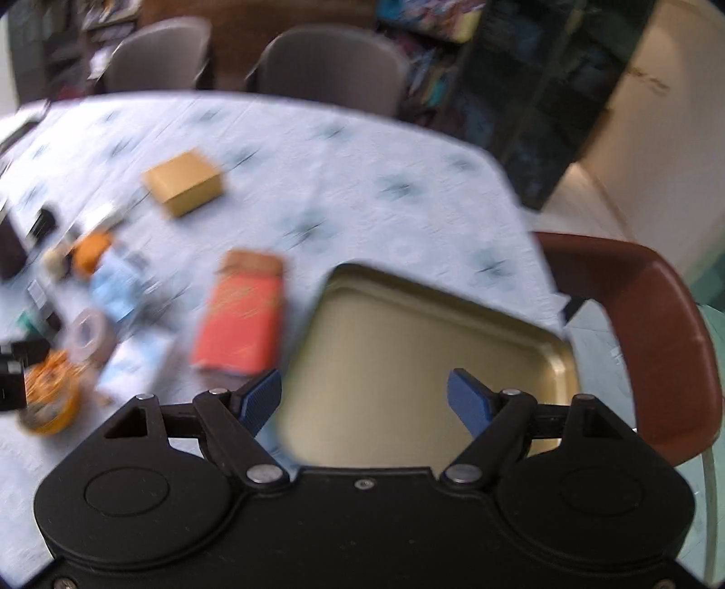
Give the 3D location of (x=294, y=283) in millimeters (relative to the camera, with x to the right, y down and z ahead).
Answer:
(-77, -13, 361)

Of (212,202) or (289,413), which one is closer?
(289,413)

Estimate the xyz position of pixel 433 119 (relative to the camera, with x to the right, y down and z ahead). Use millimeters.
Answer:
(372, -961, 1648)

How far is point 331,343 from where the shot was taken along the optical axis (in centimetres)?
32.9

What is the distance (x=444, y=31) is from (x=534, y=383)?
1643 mm

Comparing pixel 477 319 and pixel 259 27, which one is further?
pixel 259 27

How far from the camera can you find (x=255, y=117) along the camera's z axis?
21.80 inches

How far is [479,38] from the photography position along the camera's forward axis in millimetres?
1236

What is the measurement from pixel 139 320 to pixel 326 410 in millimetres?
189

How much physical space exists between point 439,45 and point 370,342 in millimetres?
1686

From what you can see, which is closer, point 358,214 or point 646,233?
point 358,214

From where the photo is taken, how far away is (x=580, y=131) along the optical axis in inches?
61.58

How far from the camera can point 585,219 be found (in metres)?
2.22

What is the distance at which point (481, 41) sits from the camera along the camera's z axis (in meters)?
1.25

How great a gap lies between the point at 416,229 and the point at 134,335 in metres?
0.37

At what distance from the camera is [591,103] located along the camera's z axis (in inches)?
55.20

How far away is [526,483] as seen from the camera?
0.05 meters
